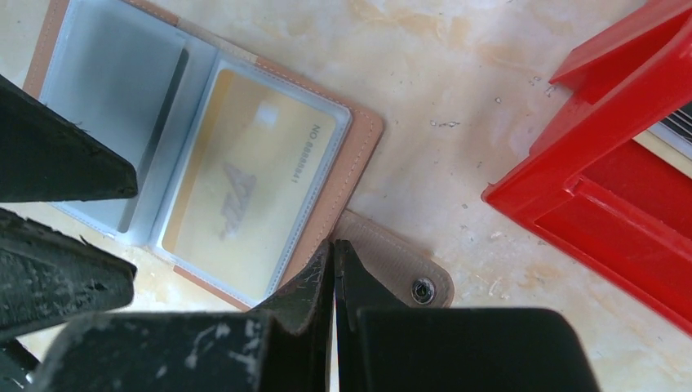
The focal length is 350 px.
### Output the position of the gold card minus the position of the fingertips, along camera axes x right, y down, z forward, in cm.
(-2.9, -4.7, -0.5)

### Assuming the axes x right, y down, z forward, what is the location of the wallet in cm relative to the camera?
(-4.2, -2.1, 14.6)

